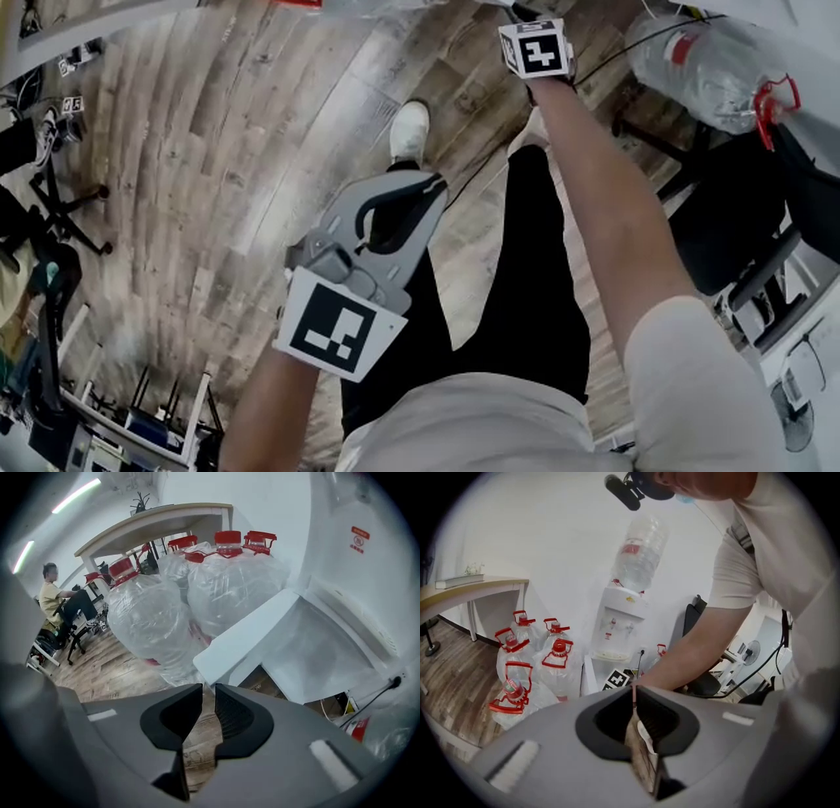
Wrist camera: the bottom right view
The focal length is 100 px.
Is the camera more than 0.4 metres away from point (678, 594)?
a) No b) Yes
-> b
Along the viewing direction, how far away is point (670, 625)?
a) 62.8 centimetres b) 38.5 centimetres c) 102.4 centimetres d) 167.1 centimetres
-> c
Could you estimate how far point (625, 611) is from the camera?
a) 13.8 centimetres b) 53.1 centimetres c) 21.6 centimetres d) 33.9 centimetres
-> b
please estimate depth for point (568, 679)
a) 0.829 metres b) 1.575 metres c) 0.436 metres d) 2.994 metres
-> c
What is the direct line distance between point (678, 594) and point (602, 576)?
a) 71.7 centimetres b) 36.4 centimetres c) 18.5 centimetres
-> a
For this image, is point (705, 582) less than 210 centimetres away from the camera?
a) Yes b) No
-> a
